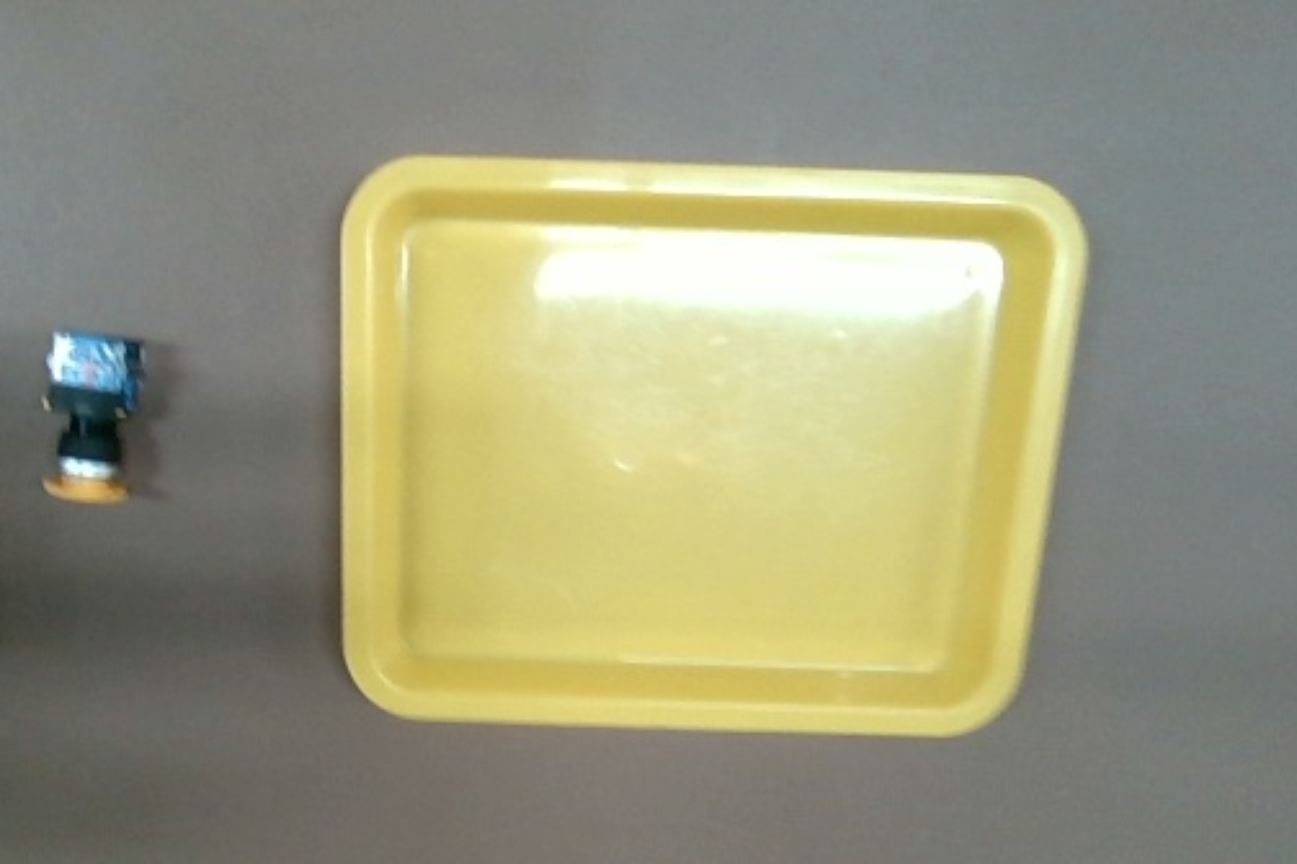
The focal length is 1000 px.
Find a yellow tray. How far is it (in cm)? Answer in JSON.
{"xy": [700, 434], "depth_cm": 49.0}
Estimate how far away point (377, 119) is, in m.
0.462
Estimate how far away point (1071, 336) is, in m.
0.447
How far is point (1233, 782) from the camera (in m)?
0.521
